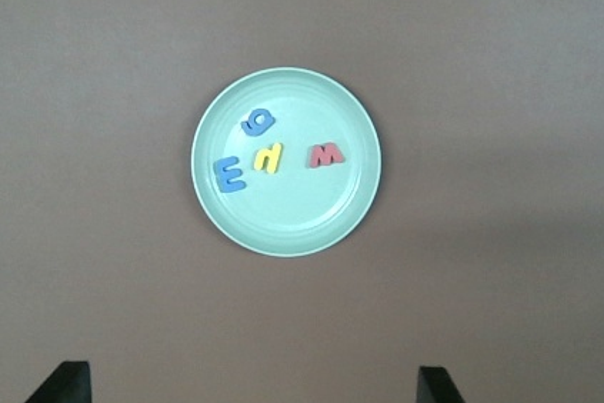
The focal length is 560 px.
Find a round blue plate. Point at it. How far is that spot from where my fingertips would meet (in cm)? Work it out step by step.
Where the fingertips would meet: at (255, 394), depth ≈ 16.4 cm
Round blue plate: at (287, 150), depth ≈ 60.4 cm
Ahead = object depth - fingertip depth = 60.4 - 16.4 = 44.0 cm
Right of the fingertips ≈ 0.8 cm
Down from the fingertips ≈ -9.9 cm
Total distance = sqrt(ahead^2 + right^2 + down^2) = sqrt(44.0^2 + 0.8^2 + (-9.9)^2) = 45.1 cm
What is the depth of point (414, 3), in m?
0.587
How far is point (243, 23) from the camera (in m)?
0.592
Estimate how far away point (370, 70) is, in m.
0.597
